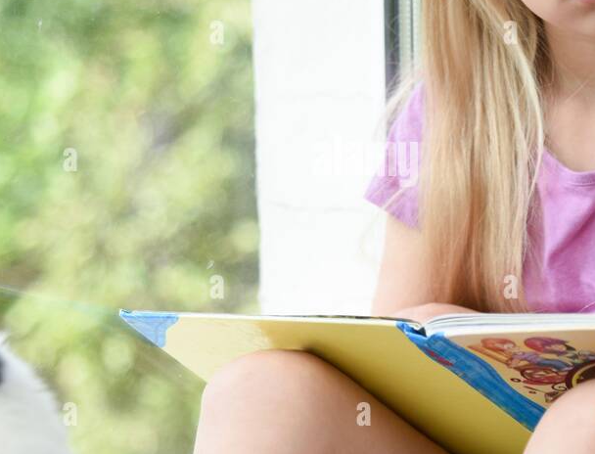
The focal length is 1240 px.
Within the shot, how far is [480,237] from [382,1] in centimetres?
37

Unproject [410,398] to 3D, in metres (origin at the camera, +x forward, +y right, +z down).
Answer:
(0.86, 0.08, 0.12)

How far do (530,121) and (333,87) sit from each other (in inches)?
13.5

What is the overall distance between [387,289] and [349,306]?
0.28 meters

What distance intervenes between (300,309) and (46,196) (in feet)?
1.05

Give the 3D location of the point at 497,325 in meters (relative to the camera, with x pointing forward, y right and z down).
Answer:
(0.69, 0.11, 0.06)

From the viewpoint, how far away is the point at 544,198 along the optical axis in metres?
1.03

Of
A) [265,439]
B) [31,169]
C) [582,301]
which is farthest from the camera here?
[31,169]

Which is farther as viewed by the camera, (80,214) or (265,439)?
(80,214)

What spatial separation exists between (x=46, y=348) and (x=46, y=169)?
180 mm

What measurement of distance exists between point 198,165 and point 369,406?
1.94 ft

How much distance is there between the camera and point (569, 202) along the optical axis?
1.01m

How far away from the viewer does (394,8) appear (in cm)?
133

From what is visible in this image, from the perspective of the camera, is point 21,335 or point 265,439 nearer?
point 265,439

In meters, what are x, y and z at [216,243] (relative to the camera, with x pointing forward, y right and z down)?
(1.40, -0.09, 0.02)

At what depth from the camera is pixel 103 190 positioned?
1.29 m

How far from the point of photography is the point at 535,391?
2.51 ft

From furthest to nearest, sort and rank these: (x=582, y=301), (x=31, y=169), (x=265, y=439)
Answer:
(x=31, y=169) > (x=582, y=301) > (x=265, y=439)

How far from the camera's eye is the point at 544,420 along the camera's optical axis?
0.74 meters

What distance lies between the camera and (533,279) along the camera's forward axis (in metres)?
1.03

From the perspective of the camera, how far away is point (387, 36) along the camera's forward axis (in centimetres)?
133

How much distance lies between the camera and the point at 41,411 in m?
0.88

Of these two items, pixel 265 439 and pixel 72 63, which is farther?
pixel 72 63
